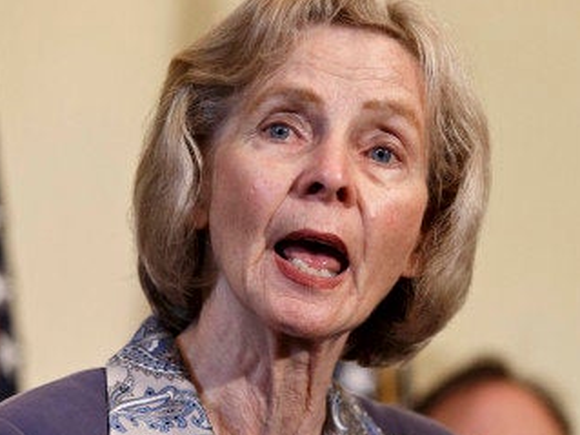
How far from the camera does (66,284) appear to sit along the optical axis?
5010 mm

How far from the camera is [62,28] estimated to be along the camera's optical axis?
16.6 ft

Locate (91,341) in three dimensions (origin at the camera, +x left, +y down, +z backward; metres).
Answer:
(0.54, 0.34, -5.03)

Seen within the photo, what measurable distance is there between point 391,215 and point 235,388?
301mm

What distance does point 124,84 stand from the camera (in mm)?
5116

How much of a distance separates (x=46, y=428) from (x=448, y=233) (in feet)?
2.23

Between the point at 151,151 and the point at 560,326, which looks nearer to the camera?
the point at 151,151

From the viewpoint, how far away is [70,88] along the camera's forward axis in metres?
5.05

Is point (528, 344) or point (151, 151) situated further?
point (528, 344)

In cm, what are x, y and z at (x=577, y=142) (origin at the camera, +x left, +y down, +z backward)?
(-91, -24, -582)

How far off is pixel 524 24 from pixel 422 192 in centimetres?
338

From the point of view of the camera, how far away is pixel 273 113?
237 cm

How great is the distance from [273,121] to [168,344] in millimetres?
330

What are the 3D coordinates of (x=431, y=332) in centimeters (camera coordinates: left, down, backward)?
(-20, 16, -264)

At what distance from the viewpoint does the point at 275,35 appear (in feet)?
7.79

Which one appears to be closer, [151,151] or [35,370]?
[151,151]

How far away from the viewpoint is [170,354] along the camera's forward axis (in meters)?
2.41

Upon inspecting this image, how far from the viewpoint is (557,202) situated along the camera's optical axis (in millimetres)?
5793

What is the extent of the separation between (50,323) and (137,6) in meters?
0.92

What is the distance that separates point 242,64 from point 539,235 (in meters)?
3.48

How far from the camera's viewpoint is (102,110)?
5.08 metres
